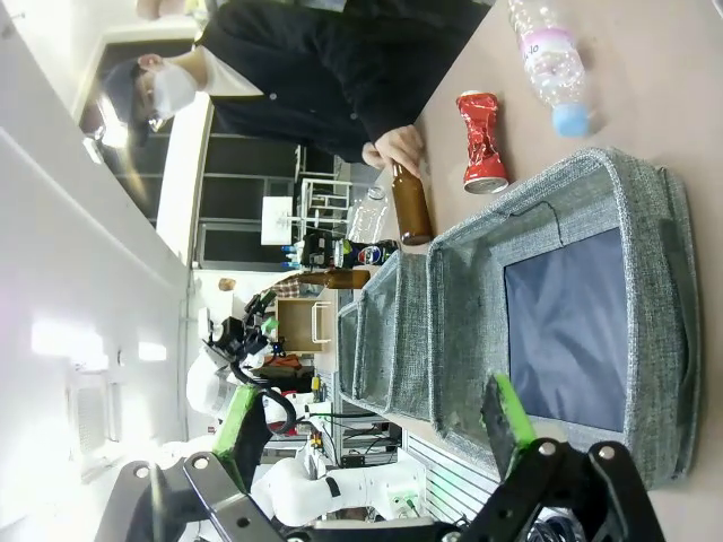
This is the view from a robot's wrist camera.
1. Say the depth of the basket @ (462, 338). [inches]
18.1 in.
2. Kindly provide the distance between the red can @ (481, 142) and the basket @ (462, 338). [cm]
22.7 cm.
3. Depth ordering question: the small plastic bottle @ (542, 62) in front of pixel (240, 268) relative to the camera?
Yes.
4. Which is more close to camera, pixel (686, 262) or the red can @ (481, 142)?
Pixel (686, 262).
